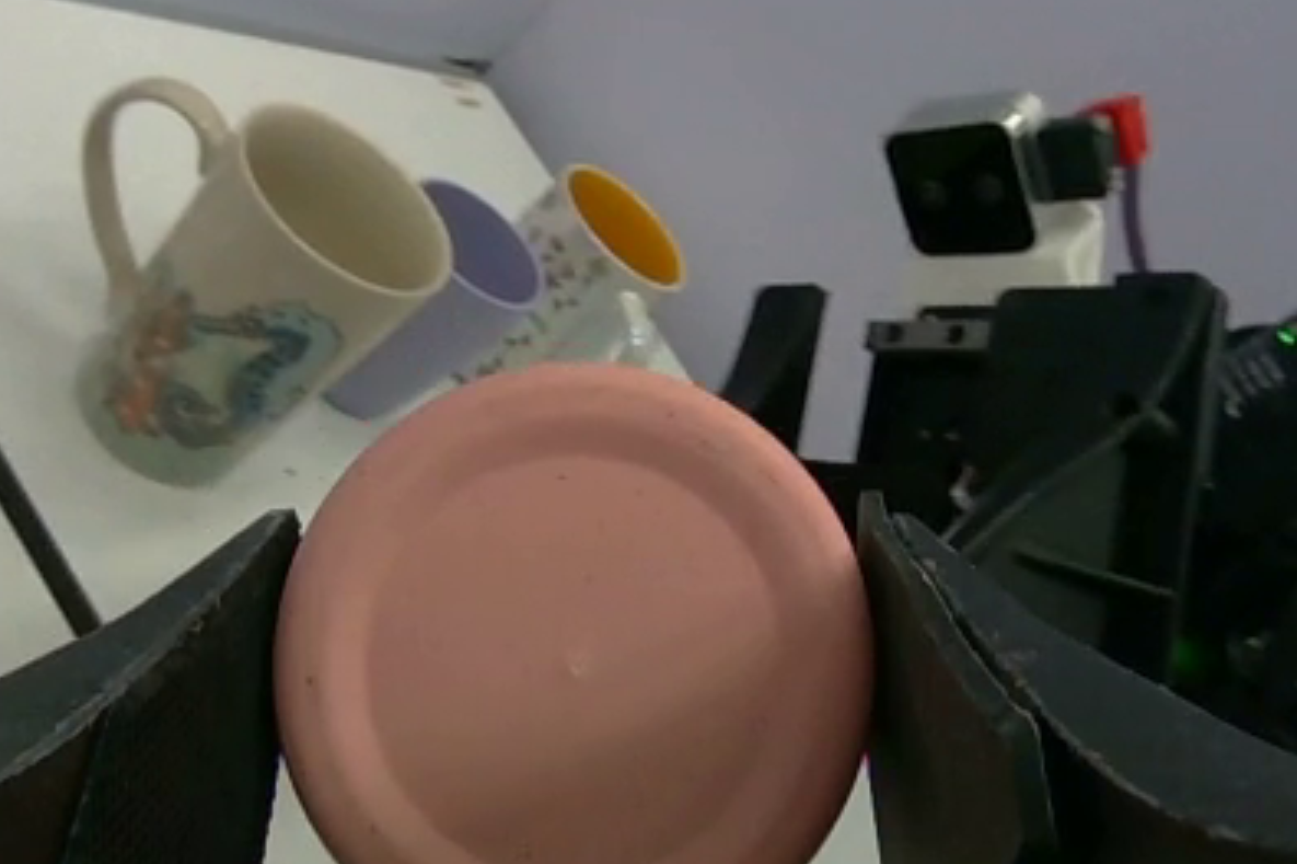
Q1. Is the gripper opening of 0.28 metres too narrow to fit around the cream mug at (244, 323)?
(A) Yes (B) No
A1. B

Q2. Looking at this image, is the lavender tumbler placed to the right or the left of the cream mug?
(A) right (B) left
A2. A

